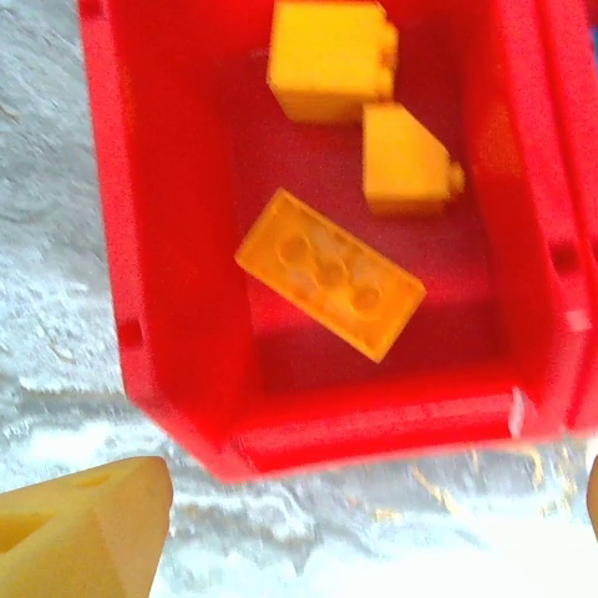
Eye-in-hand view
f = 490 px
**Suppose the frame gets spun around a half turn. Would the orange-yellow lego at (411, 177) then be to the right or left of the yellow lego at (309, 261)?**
Left.

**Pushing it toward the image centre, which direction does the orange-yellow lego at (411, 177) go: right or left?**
Left.

